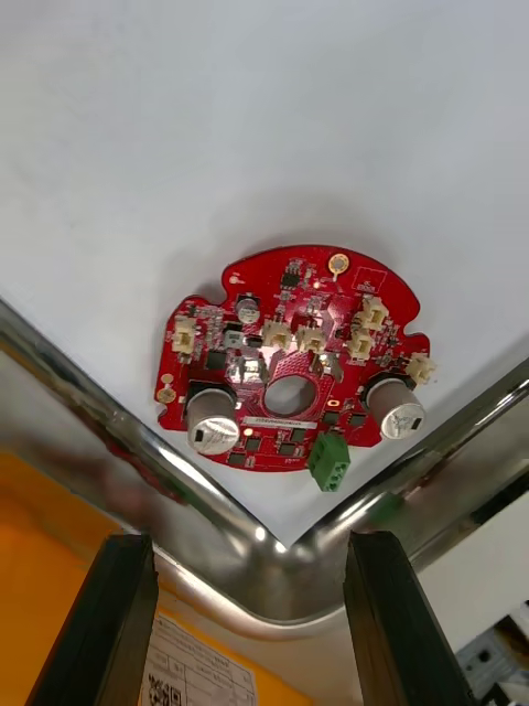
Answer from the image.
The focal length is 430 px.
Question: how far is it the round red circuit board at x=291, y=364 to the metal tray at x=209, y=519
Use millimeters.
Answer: 70 millimeters or so.

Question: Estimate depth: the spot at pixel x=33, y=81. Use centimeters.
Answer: About 10.9 centimeters.

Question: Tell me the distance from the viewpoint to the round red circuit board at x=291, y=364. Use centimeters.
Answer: Close to 14.2 centimeters.

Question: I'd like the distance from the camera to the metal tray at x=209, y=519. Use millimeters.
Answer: It's about 164 millimeters away.

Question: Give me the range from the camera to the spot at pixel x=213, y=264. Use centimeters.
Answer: 13.5 centimeters from the camera.

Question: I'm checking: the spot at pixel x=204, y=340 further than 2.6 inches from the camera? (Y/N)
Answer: Y

